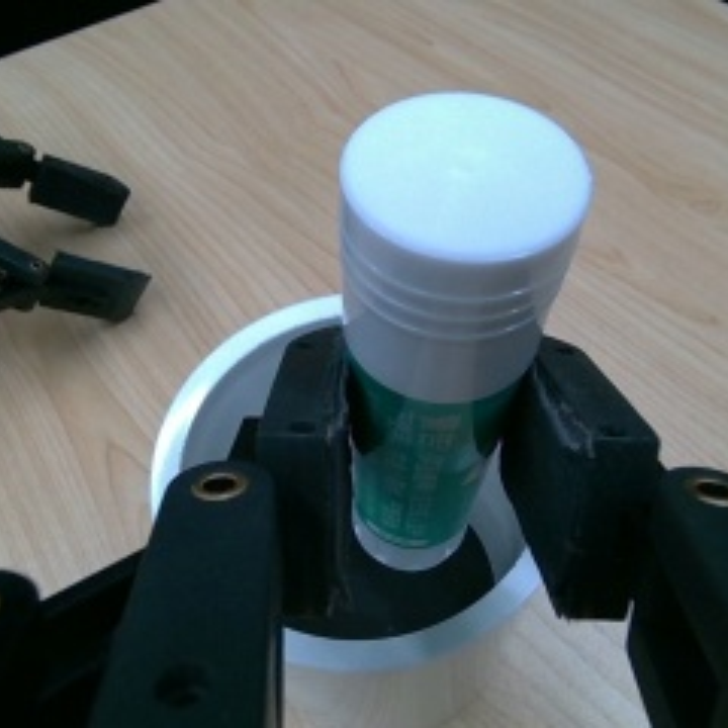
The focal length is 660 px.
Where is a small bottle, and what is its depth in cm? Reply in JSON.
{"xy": [462, 168], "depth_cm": 7.1}
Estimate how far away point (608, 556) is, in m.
0.078
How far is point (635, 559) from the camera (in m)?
0.078
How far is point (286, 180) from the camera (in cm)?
34.2
